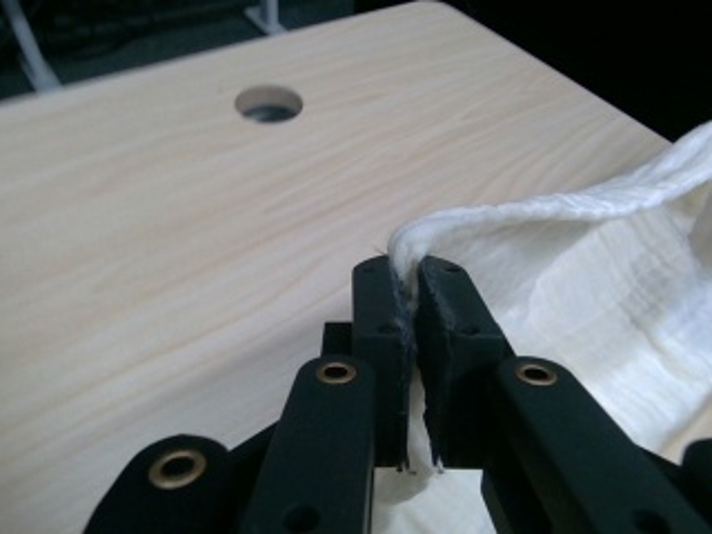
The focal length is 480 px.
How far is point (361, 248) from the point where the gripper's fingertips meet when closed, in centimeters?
16.9

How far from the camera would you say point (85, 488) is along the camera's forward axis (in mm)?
190

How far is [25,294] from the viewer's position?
0.240 m

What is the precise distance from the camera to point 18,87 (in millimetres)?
1372

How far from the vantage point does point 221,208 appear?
28.9 centimetres

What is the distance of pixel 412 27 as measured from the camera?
1.486 feet

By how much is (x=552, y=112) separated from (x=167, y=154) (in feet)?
0.974

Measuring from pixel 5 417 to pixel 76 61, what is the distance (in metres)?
1.660

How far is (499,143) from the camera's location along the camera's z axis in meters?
0.358

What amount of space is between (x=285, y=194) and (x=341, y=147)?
61 millimetres

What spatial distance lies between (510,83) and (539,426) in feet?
1.340

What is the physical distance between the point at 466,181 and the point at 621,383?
6.29 inches

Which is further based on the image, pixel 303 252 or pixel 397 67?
pixel 397 67

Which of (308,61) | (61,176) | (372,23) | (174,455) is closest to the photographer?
(174,455)

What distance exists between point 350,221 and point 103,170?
155 mm

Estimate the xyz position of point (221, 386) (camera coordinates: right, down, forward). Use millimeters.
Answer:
(-61, 54, 221)

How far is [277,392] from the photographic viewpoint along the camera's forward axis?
22.2cm

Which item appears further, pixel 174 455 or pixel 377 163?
pixel 377 163

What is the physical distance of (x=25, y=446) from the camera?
19.8 cm

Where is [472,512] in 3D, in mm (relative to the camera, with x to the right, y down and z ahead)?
(48, 101, 198)

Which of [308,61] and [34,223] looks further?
[308,61]

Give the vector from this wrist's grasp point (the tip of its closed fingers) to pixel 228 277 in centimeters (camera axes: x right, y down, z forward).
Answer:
(-7.9, -0.2, 14.5)

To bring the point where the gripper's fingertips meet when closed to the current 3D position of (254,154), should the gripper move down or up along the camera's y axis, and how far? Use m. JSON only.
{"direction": "up", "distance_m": 0.082}

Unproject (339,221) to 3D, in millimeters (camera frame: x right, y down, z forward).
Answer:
(-10, -28, 293)

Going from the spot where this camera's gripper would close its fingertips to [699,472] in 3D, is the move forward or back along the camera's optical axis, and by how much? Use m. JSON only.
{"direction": "back", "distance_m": 0.057}

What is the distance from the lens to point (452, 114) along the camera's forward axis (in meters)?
0.375

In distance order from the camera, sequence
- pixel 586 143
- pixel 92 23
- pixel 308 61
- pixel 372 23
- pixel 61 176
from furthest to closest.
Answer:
pixel 92 23 → pixel 372 23 → pixel 308 61 → pixel 586 143 → pixel 61 176
